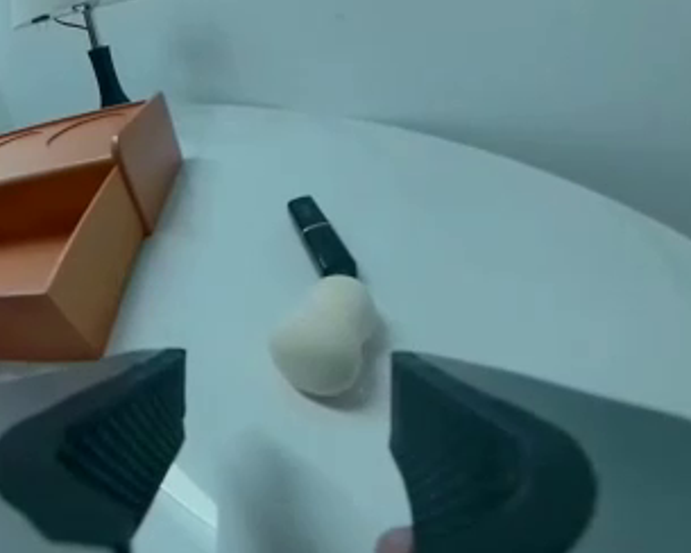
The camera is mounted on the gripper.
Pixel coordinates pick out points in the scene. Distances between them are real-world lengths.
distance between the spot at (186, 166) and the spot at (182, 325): 21.3 centimeters
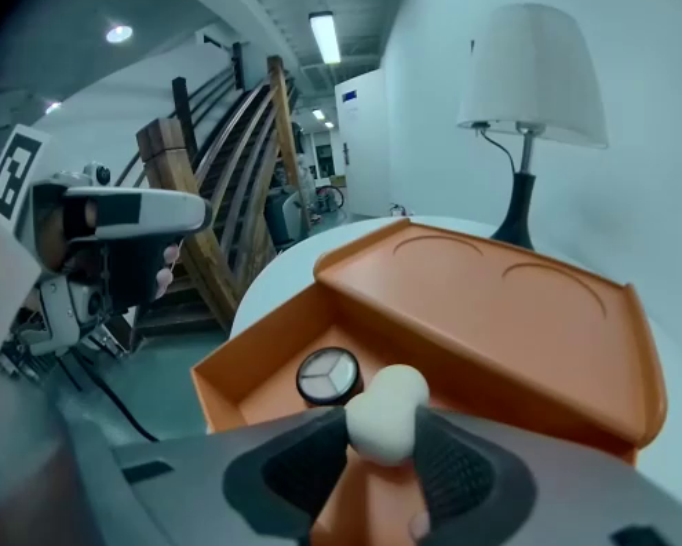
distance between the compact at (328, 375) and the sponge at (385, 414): 6.4 centimeters
